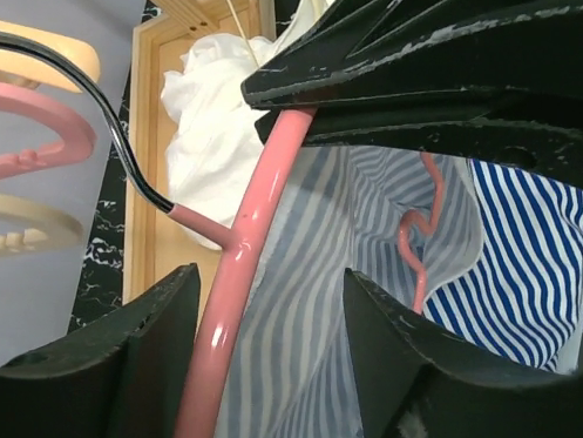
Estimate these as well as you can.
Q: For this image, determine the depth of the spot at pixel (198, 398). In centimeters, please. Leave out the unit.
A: 9.9
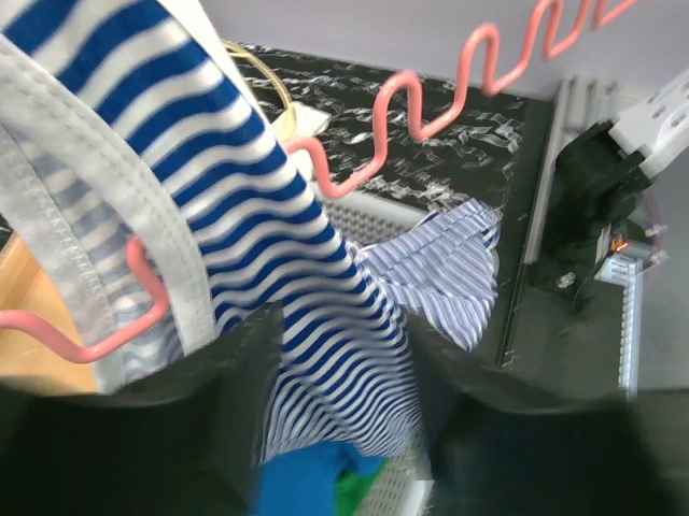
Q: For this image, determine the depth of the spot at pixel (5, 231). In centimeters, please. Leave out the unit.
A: 60.1
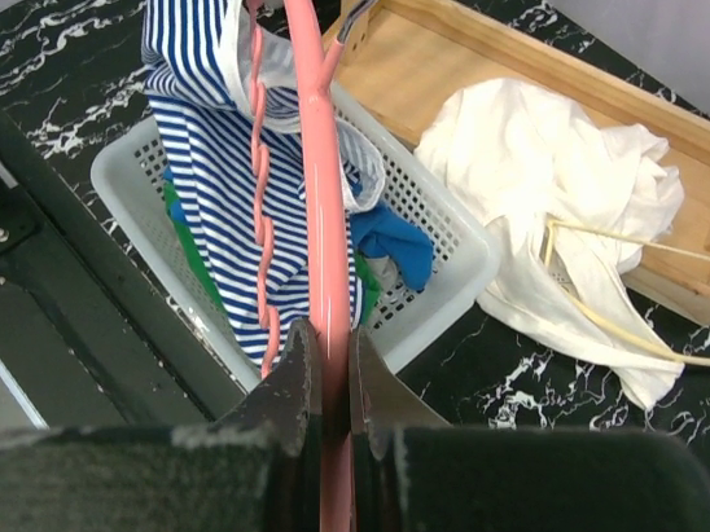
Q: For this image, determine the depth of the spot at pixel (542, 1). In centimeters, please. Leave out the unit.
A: 76.9
